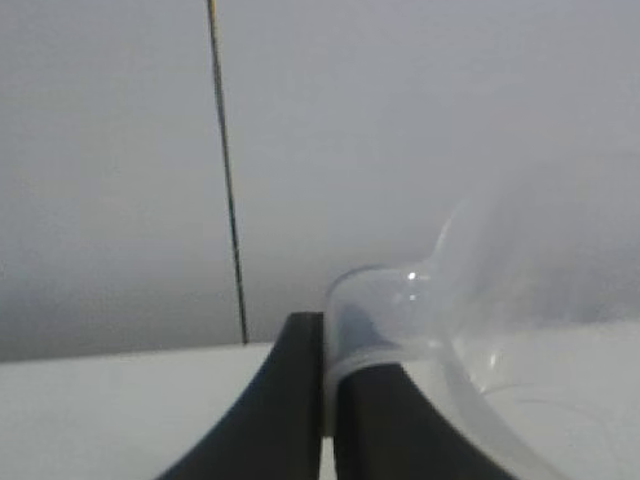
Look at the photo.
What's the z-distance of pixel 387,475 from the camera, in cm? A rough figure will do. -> 7 cm
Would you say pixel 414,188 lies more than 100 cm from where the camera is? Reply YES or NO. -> NO
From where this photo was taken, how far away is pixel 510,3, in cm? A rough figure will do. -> 42 cm
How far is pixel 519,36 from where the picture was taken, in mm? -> 433 mm
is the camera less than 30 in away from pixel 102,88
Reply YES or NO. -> YES
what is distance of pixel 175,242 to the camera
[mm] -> 469 mm
